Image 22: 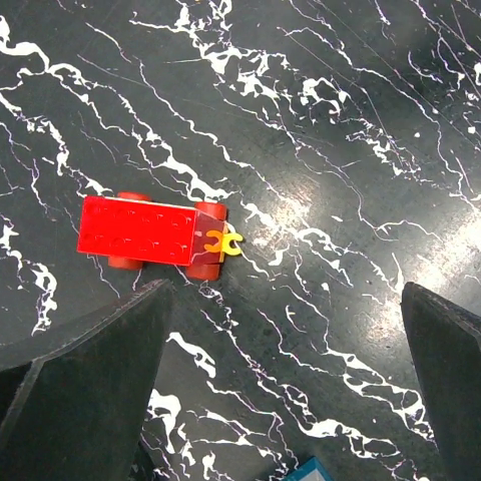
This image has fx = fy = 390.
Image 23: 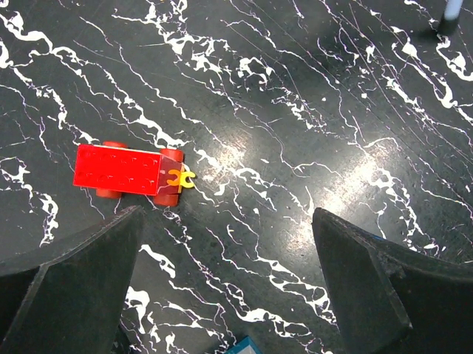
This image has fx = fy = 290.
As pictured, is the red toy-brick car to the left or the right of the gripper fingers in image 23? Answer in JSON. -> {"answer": "left"}
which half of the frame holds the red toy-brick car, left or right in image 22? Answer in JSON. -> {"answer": "left"}
